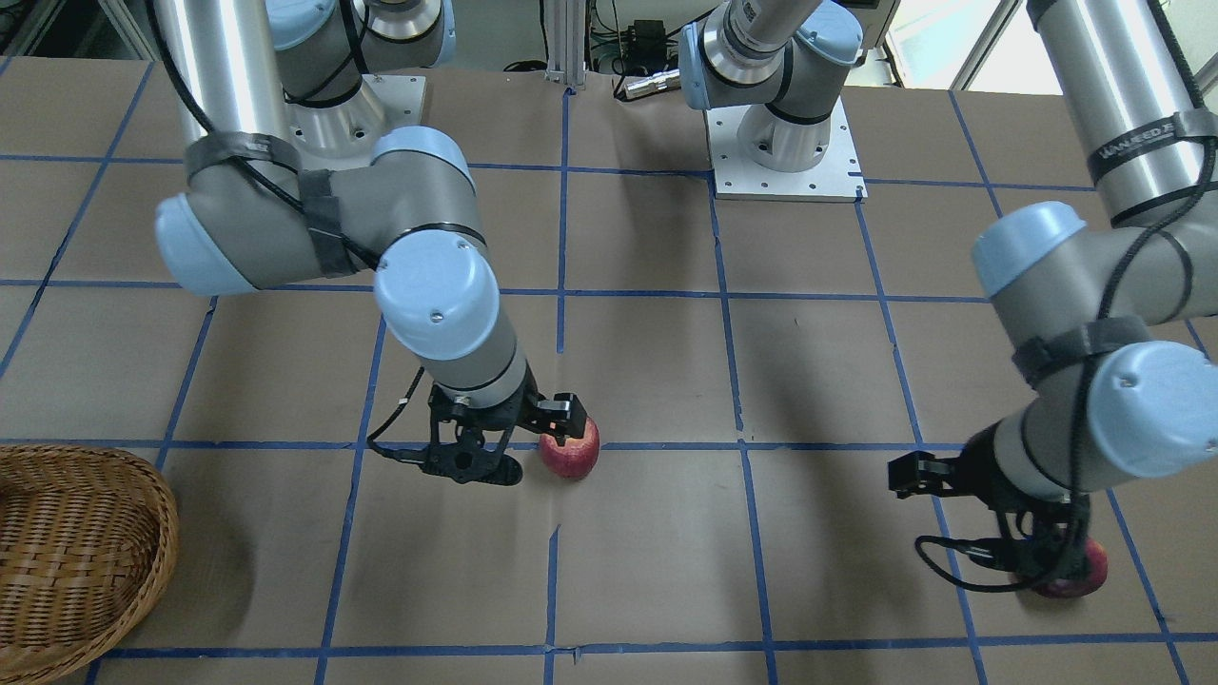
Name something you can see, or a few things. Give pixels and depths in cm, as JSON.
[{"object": "aluminium frame post", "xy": [564, 19], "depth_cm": 109.0}, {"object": "silver cable connector", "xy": [640, 87], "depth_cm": 117.5}, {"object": "black power adapter", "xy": [643, 43], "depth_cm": 223.6}, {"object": "woven wicker basket", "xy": [88, 538], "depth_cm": 75.1}]
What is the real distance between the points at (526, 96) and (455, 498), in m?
0.723
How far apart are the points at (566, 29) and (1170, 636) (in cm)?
117.6
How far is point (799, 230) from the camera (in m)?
1.047
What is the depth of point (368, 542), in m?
0.782
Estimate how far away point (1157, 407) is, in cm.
38.1
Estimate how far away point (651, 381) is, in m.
0.905
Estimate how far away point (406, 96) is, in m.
1.140
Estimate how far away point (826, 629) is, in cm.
76.0
